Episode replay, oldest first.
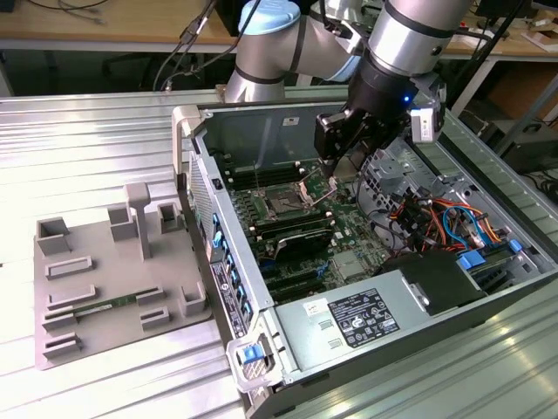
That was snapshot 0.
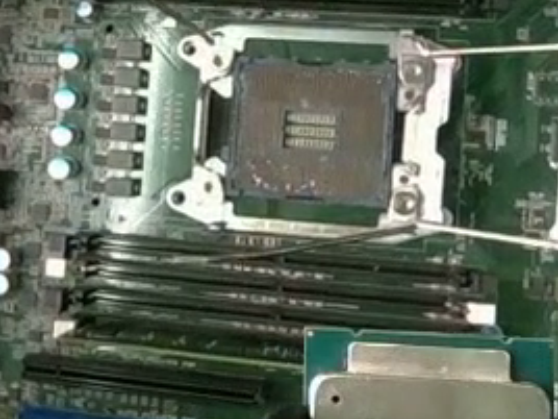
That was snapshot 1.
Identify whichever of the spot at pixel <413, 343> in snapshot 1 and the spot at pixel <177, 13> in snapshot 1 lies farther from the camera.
The spot at pixel <177, 13> in snapshot 1

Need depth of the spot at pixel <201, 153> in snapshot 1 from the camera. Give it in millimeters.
278 mm

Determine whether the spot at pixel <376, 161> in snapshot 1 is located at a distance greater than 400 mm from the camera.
No

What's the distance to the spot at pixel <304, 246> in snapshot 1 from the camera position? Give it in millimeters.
273 mm

